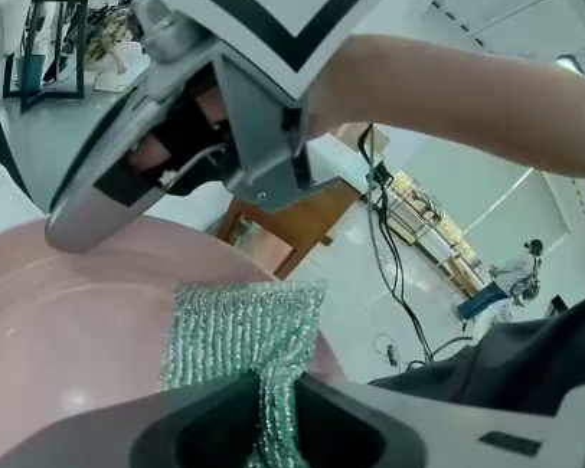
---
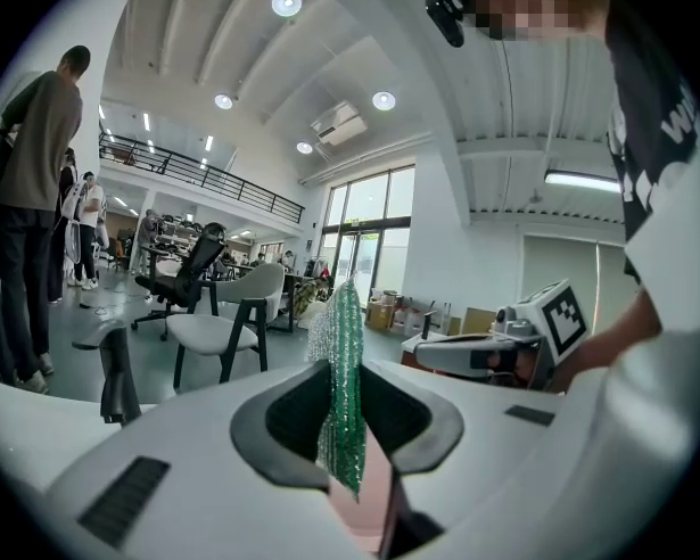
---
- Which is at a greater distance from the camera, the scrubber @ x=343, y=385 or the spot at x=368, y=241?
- The spot at x=368, y=241
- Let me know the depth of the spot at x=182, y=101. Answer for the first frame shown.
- Approx. 7.0 cm
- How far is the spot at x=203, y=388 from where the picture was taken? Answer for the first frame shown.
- Approx. 7.2 cm
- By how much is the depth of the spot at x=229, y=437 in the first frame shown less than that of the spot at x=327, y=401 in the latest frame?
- 3.2 cm
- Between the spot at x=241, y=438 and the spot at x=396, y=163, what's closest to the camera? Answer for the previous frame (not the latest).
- The spot at x=241, y=438
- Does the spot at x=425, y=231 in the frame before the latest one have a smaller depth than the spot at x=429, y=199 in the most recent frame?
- Yes
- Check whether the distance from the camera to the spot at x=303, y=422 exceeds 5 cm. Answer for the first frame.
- Yes
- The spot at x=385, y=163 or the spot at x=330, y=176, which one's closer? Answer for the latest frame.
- The spot at x=385, y=163
